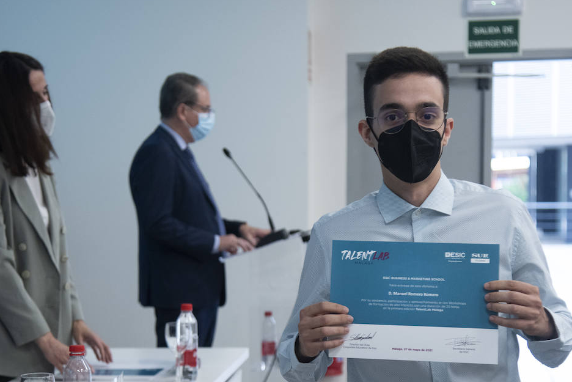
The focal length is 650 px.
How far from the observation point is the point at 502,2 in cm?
392

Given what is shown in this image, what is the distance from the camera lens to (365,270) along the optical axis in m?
1.18

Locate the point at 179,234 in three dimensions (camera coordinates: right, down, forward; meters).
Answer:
(-0.46, 0.19, 2.80)

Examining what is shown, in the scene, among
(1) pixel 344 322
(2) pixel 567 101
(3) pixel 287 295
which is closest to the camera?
(1) pixel 344 322

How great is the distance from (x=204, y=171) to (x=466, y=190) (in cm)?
285

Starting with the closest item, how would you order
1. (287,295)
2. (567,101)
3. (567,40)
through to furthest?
(287,295)
(567,40)
(567,101)

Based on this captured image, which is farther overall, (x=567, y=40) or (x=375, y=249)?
(x=567, y=40)

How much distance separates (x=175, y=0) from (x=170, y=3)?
0.04 m

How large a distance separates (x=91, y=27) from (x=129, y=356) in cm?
241

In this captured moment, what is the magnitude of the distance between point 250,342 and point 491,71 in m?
2.32

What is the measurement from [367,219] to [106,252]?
3056mm

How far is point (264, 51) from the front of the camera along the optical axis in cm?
397

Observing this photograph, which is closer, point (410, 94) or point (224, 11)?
point (410, 94)

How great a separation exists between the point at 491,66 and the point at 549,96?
9.33 meters

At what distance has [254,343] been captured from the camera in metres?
2.96

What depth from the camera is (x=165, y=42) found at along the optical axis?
13.3ft

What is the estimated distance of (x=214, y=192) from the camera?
13.2ft

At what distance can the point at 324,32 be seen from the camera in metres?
4.08

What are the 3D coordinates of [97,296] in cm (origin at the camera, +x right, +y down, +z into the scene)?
(-121, 68, 408)

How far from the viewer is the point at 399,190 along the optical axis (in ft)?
4.32

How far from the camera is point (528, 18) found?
155 inches

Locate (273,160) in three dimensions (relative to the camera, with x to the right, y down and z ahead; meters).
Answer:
(-0.08, -0.19, 3.96)

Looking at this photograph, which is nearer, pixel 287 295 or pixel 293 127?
pixel 287 295
